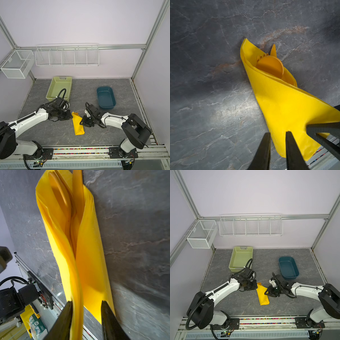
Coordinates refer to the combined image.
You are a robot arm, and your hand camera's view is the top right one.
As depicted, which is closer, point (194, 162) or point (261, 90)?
point (261, 90)

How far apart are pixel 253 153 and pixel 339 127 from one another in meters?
0.157

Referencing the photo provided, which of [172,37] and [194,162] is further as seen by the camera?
[194,162]

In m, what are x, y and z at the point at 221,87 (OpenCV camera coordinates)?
(-0.044, 0.003, 0.148)

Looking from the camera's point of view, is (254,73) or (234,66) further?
(234,66)

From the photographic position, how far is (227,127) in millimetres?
165

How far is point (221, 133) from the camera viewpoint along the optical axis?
0.542 ft

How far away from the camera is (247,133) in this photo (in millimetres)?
177

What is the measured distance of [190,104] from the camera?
0.476 feet

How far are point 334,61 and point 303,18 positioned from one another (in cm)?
12.6

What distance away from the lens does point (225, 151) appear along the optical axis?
0.571 feet

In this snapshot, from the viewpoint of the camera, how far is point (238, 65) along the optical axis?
0.481 ft

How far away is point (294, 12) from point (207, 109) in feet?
0.629

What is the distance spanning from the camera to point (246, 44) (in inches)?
5.42

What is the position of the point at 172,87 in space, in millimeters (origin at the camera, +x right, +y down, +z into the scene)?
(-93, 3, 136)

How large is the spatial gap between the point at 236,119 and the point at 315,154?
276 millimetres

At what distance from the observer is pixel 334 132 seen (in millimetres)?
110
